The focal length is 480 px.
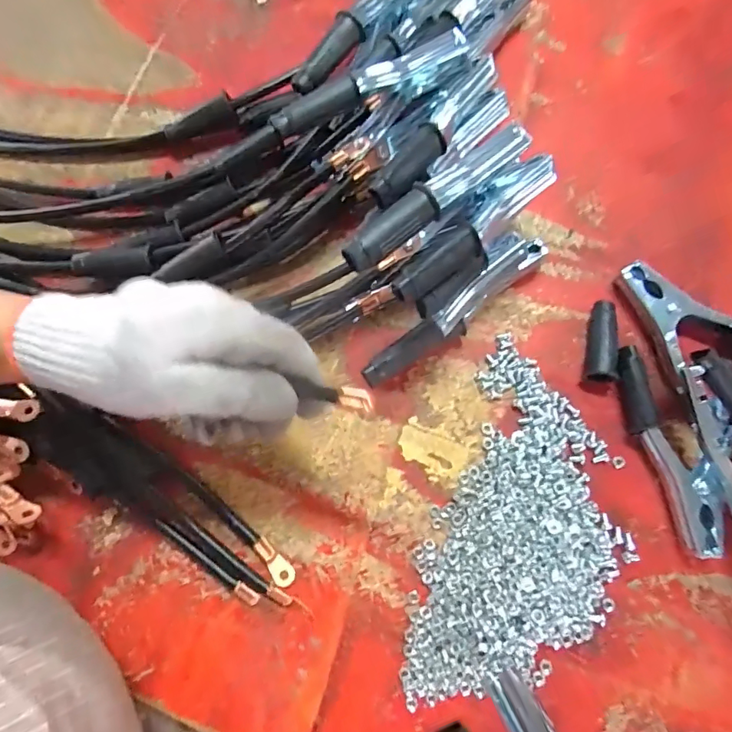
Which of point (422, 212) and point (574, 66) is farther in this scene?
point (574, 66)

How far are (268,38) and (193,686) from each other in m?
0.560

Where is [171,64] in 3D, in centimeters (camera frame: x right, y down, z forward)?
(-18.3, -28.4, 44.8)

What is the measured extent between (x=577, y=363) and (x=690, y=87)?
0.283 meters

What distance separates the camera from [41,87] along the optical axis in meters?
0.450

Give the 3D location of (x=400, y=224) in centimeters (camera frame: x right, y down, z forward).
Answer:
(2.0, -8.2, 27.6)

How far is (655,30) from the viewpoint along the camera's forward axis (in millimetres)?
439

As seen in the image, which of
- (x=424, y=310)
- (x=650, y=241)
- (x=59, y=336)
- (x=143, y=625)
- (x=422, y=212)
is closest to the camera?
(x=59, y=336)

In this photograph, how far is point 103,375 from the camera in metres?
0.216

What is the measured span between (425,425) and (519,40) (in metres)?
0.367

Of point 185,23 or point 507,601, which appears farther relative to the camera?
point 185,23

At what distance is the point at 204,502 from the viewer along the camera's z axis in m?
0.350

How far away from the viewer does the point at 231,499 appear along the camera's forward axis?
1.145 feet

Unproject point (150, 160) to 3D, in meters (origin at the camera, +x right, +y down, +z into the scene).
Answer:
(-0.191, -0.182, 0.423)

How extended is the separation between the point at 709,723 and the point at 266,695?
28.8cm

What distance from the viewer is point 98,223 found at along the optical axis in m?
0.406

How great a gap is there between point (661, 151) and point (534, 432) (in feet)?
0.897

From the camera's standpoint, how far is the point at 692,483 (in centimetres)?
32.2

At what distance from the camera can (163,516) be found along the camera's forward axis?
347 mm

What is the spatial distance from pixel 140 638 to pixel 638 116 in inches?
22.88

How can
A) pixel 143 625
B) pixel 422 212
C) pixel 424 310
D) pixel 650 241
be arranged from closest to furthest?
1. pixel 422 212
2. pixel 424 310
3. pixel 143 625
4. pixel 650 241

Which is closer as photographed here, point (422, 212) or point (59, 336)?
point (59, 336)

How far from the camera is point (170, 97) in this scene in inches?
17.52
